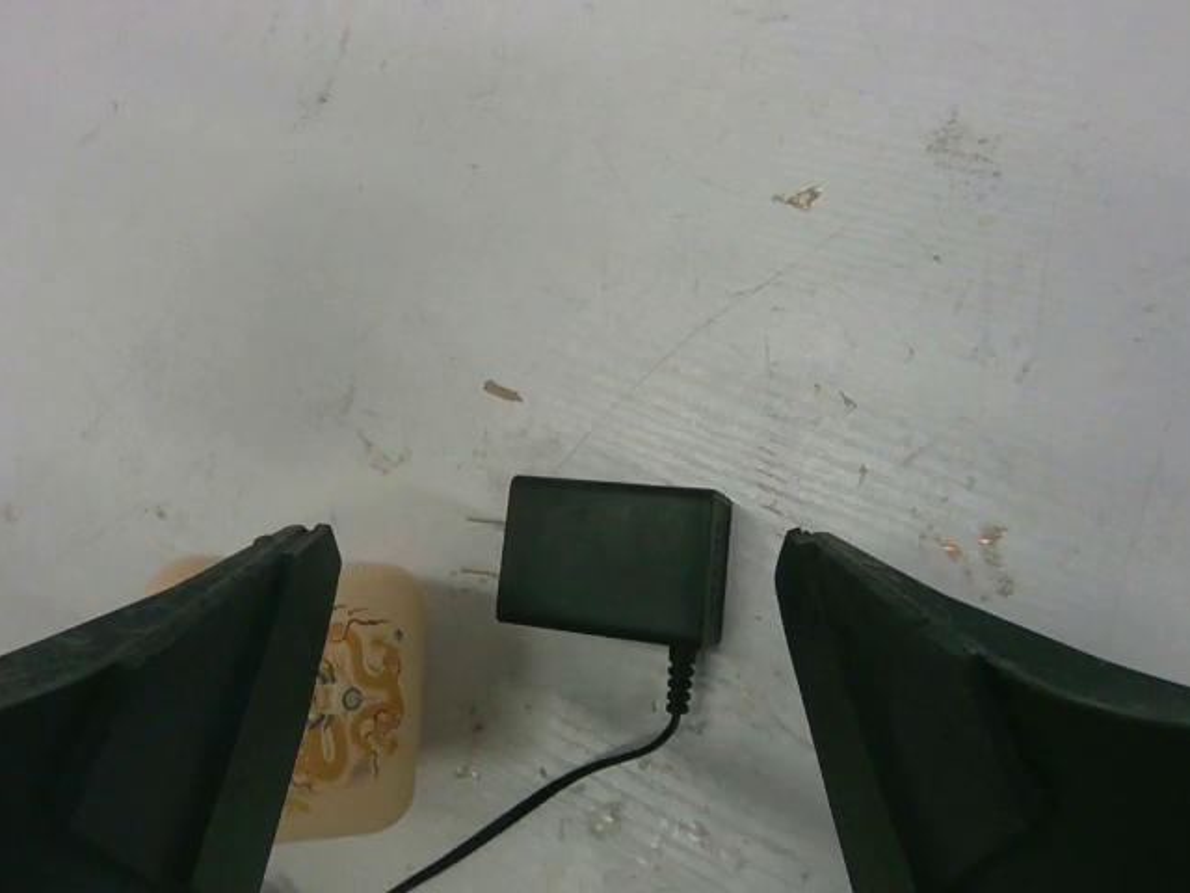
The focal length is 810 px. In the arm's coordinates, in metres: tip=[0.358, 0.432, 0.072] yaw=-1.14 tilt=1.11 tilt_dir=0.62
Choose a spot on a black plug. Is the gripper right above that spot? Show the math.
Black plug: pixel (616, 560)
Going straight down, the gripper lands at: (608, 555)
Error right in the image: about 0.001 m
Error up in the image: about -0.002 m
Image right, in the arm's axes = (cos(yaw), sin(yaw)) = (cos(-1.14), sin(-1.14)) = (0.418, -0.909)
Image up, in the arm's axes = (-sin(yaw), cos(yaw)) = (0.909, 0.418)
Move = error right * image right + error up * image up = 0.001 * (0.418, -0.909) + (-0.002) * (0.909, 0.418) = (-0.001, -0.002) m
Goal = tip + move = (0.358, 0.432) + (-0.001, -0.002) = (0.357, 0.430) m
Length of the move = sqrt((-0.001)^2 + (-0.002)^2) = 0.002 m
Lined up (within 0.02 m)? 0.002 < 0.02, so yes
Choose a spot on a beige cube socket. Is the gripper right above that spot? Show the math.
Beige cube socket: pixel (348, 698)
Going straight down, the gripper lands at: (608, 555)
Error right in the image: about -0.048 m
Error up in the image: about -0.031 m
Image right, in the arm's axes = (cos(yaw), sin(yaw)) = (cos(-1.14), sin(-1.14)) = (0.418, -0.909)
Image up, in the arm's axes = (-sin(yaw), cos(yaw)) = (0.909, 0.418)
Move = error right * image right + error up * image up = -0.048 * (0.418, -0.909) + (-0.031) * (0.909, 0.418) = (-0.048, 0.031) m
Goal = tip + move = (0.358, 0.432) + (-0.048, 0.031) = (0.310, 0.463) m
Length of the move = sqrt((-0.048)^2 + 0.031^2) = 0.057 m
Lined up (within 0.02 m)? 0.057 >= 0.02, so no
